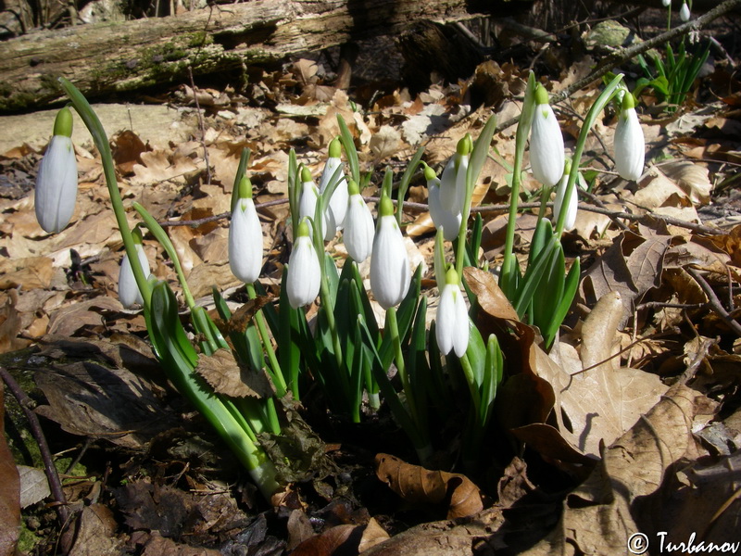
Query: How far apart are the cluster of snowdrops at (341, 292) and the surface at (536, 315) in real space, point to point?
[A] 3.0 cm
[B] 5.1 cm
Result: [B]
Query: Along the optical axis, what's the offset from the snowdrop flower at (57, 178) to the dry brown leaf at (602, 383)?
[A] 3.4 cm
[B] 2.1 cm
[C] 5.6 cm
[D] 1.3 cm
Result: [A]
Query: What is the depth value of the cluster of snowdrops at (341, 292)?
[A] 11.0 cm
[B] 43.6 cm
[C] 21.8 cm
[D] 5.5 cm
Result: [C]
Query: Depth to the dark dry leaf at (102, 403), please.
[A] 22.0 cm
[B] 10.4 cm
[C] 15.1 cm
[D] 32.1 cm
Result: [A]
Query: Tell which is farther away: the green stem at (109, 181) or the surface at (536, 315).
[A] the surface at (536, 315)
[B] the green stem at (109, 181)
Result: [A]
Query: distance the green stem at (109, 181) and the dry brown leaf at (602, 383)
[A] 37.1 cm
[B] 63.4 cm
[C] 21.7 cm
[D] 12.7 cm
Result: [D]
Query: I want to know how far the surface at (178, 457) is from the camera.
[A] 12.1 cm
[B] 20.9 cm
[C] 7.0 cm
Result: [B]
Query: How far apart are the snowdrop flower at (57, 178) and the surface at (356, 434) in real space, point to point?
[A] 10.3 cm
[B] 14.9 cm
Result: [A]
